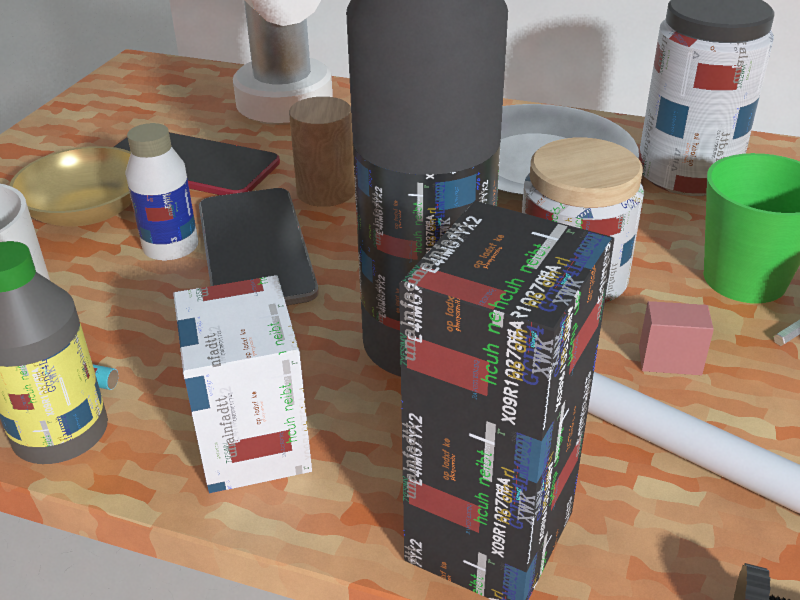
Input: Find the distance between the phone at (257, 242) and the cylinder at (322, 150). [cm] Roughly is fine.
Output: 9
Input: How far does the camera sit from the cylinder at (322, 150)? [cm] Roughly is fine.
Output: 74
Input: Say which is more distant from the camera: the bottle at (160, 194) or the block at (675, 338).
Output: bottle
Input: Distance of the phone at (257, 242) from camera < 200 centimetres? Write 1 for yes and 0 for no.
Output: 1
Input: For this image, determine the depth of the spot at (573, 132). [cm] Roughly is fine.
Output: 86
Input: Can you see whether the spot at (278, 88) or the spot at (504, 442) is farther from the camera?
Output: spot at (278, 88)
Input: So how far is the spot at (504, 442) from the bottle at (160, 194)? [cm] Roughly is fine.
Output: 39
